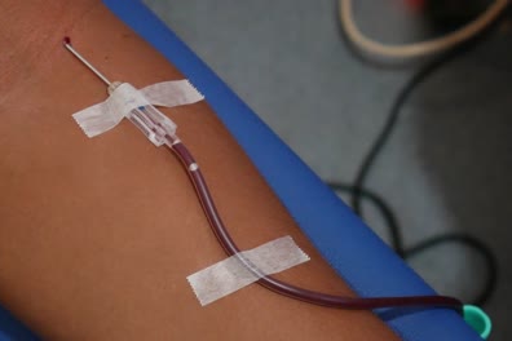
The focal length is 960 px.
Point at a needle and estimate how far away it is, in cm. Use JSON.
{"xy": [83, 60], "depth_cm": 47.2}
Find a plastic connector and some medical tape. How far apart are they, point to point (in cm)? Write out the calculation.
Plastic connector: pixel (154, 125), depth ≈ 45.8 cm
Medical tape: pixel (132, 101), depth ≈ 46.0 cm
Offset in the image plane ≈ 1.6 cm
Depth offset = 46.0 - 45.8 = 0.2 cm
Straight-line distance = √(offset in the image plane² + depth offset²) = √(1.6² + 0.2²) = 1.6 cm
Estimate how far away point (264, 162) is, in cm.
55.2
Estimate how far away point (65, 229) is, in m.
0.440
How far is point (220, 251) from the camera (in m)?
0.438
